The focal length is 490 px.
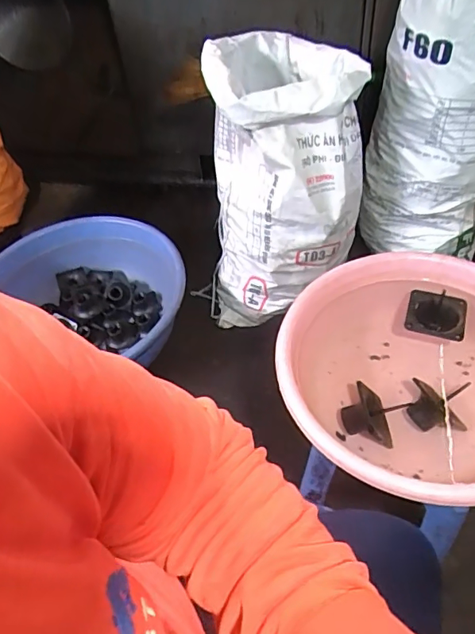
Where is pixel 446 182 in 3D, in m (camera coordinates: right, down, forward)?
(0.554, -0.358, 1.307)

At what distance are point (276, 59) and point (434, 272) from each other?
2.554 feet

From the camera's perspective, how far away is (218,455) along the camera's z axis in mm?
308

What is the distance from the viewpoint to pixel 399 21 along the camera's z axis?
1212 mm

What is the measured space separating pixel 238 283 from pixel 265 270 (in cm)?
11.2

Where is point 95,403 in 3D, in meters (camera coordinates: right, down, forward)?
(-0.066, 0.040, 0.227)

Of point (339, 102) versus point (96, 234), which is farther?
point (96, 234)

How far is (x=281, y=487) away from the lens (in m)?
0.30

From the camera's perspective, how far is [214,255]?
2.04 metres

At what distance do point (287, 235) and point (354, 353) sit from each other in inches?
20.22

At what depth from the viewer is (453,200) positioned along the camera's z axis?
1.35 metres

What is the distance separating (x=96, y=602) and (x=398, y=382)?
0.71 metres

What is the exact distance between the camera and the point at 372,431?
746 millimetres

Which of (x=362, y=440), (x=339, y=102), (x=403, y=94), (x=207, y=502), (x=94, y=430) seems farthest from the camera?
(x=403, y=94)

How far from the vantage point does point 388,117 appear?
133.4 centimetres

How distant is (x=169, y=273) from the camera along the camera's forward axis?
5.129ft

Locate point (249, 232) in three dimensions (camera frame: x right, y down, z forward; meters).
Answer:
(0.033, -0.227, 1.322)

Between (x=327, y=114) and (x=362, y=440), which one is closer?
(x=362, y=440)

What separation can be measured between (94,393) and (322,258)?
118.2 cm

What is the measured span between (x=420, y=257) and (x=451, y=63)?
1.807 feet

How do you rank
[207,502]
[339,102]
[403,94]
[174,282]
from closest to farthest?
[207,502] → [339,102] → [403,94] → [174,282]

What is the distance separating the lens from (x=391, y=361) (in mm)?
844

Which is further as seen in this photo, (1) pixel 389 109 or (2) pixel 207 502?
(1) pixel 389 109
